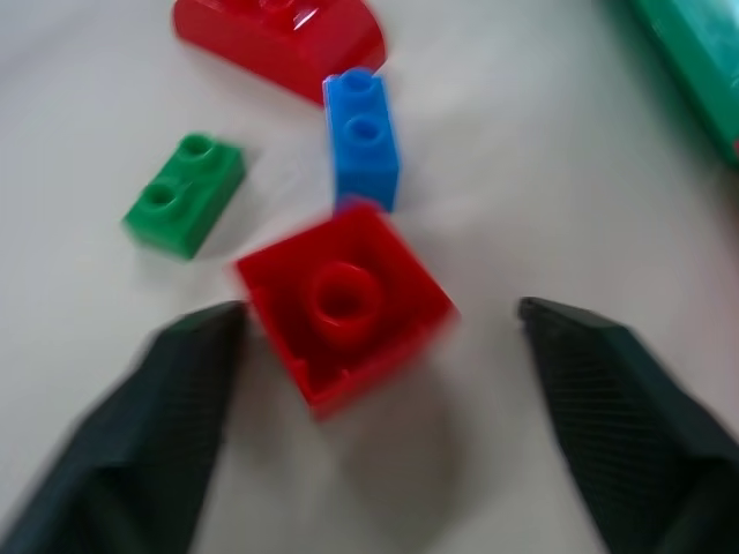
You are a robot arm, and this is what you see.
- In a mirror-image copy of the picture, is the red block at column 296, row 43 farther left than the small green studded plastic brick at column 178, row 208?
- yes
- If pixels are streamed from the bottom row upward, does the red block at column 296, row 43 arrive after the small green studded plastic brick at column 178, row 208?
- yes
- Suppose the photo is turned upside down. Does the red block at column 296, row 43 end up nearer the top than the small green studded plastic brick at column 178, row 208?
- no
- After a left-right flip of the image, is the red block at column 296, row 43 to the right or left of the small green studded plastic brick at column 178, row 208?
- left
